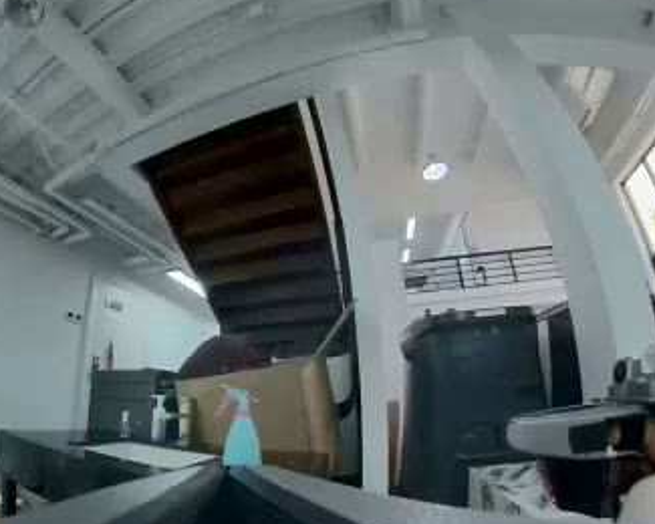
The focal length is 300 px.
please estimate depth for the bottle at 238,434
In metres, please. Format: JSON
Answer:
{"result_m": 0.54}
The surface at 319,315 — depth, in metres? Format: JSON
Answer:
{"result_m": 2.78}
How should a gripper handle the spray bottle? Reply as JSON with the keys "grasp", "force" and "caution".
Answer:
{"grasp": "around the body or the neck below the trigger", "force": "gentle to moderate", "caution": "keep it upright and avoid squeezing the trigger"}
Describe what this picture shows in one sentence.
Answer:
A wide-angle view of a white-walled indoor space shows the underside of a dark staircase, a cardboard box, a large dark bin and several bottles, including a teal spray bottle with a pink top.
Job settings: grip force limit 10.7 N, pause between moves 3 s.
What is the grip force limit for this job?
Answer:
The grip force limit is 10.7 N.
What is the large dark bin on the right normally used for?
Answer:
It is normally used for collecting rubbish or recycling.
